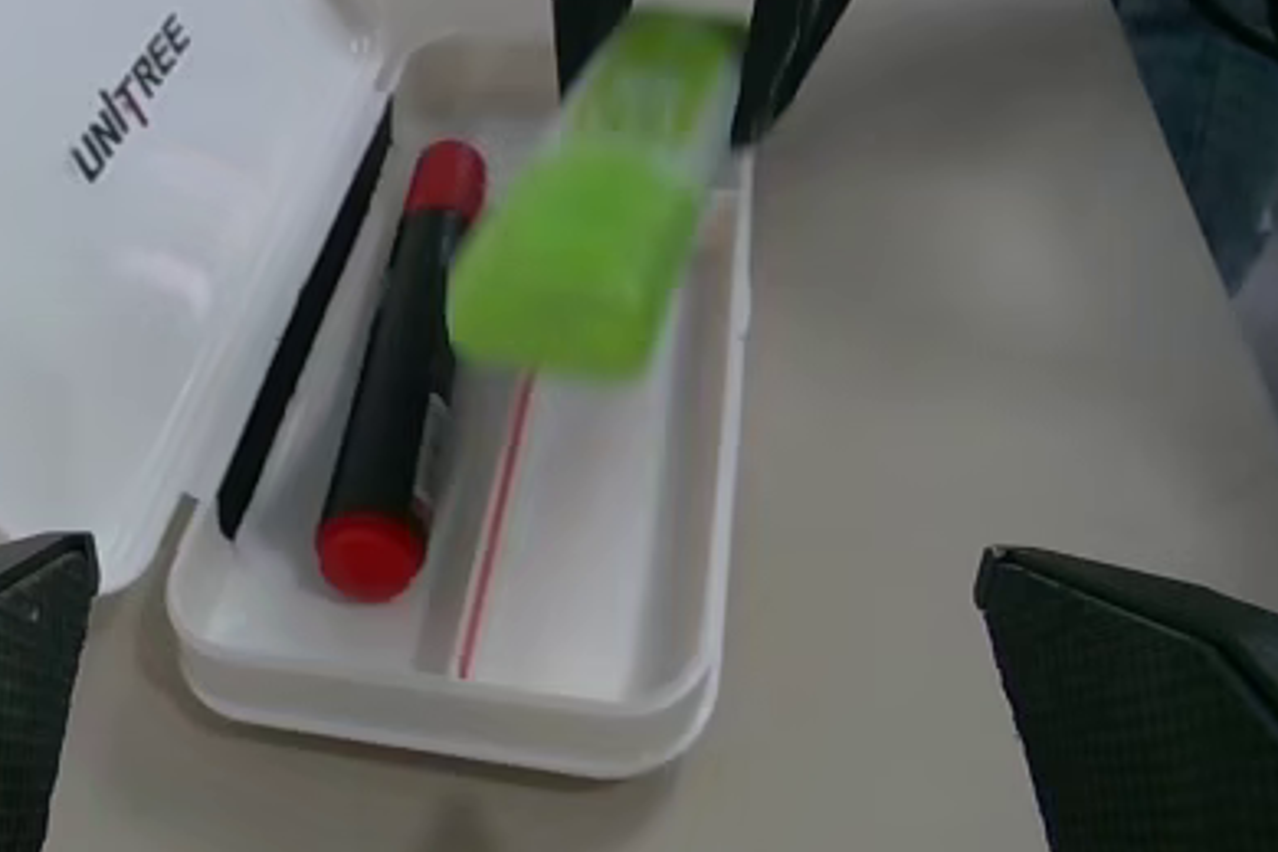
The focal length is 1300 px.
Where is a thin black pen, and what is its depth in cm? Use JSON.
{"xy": [299, 339], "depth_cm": 26.4}
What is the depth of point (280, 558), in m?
0.230
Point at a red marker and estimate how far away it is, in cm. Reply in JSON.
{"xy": [398, 368], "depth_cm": 24.7}
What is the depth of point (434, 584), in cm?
22.5
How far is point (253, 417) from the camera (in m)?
0.247
